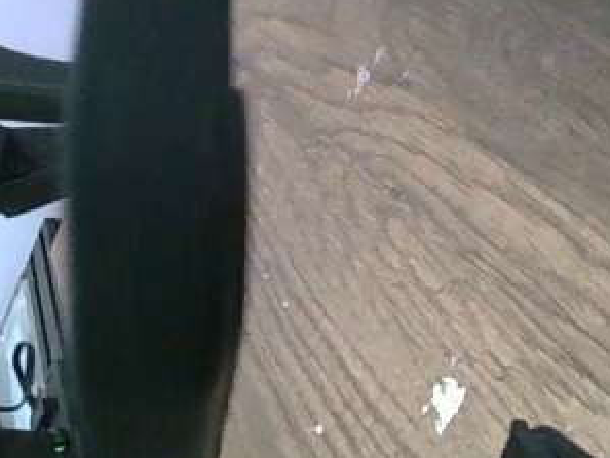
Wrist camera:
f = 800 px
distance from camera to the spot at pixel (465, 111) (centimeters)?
32.0 centimeters.
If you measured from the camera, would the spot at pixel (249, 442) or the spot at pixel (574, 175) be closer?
The spot at pixel (574, 175).
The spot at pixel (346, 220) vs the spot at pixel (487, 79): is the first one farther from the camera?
Yes.
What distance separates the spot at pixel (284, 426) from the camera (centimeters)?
37.8 centimeters.
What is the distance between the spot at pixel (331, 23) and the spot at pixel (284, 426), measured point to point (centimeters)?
20.5 centimeters.
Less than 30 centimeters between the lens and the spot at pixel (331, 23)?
No.
